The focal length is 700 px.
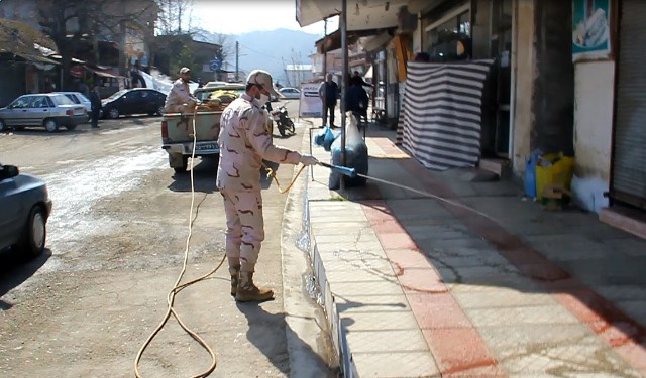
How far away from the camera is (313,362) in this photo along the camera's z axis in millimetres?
4871

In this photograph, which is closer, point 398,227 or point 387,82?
point 398,227

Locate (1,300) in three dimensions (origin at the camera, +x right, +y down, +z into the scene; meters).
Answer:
(-2.81, 0.98, 6.16)

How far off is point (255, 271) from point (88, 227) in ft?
10.0

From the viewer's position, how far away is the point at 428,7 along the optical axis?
590 inches

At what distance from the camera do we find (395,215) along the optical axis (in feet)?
26.1

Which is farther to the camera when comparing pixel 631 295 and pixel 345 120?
pixel 345 120

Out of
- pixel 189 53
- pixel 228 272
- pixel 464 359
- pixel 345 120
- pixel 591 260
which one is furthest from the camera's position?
pixel 189 53

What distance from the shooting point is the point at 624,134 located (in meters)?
6.93

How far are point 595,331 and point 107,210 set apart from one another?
753cm

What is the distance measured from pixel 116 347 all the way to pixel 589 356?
3.23 metres

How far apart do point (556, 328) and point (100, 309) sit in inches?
145

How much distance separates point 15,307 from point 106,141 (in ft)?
54.1

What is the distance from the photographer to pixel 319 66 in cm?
5875

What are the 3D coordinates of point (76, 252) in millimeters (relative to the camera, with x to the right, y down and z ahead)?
(-2732, 704, 7797)

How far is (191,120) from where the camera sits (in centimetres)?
1305

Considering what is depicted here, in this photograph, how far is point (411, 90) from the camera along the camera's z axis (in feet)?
42.4

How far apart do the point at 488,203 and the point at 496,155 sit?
2.34 meters

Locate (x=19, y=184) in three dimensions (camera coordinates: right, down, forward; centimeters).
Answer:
(-315, -4, 731)

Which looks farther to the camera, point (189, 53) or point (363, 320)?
point (189, 53)

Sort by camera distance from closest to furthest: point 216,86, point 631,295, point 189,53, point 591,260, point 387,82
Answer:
point 631,295 → point 591,260 → point 216,86 → point 387,82 → point 189,53

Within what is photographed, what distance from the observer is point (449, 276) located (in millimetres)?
5590

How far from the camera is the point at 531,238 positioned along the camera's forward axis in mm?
6691
